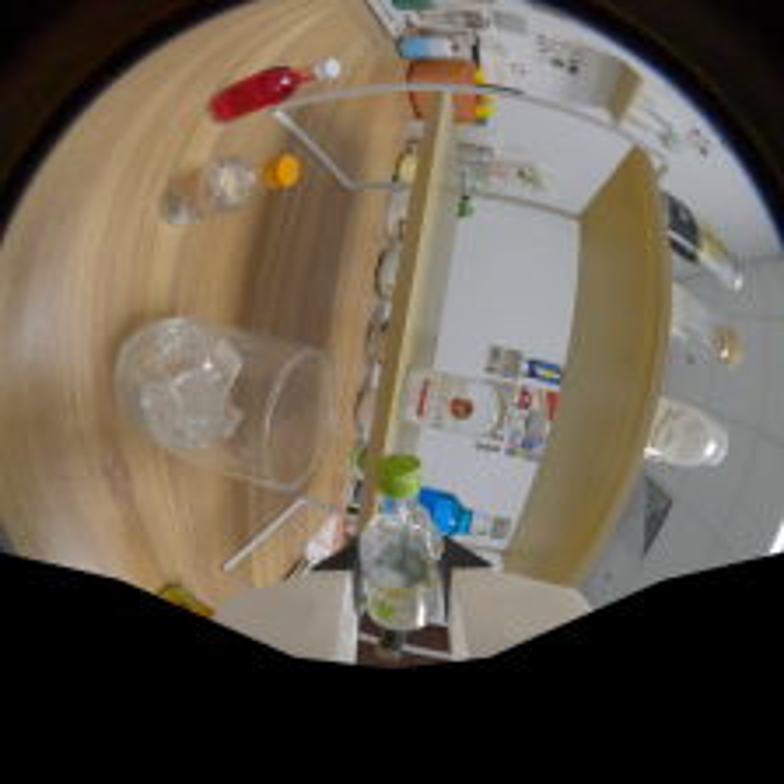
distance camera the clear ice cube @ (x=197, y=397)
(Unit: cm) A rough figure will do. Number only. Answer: 10
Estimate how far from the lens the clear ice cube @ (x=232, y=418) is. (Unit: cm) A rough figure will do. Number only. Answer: 10
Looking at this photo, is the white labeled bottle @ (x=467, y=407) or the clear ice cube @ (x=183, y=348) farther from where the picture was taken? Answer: white labeled bottle
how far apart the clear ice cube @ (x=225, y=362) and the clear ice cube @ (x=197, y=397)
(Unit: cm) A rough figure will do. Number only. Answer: 2
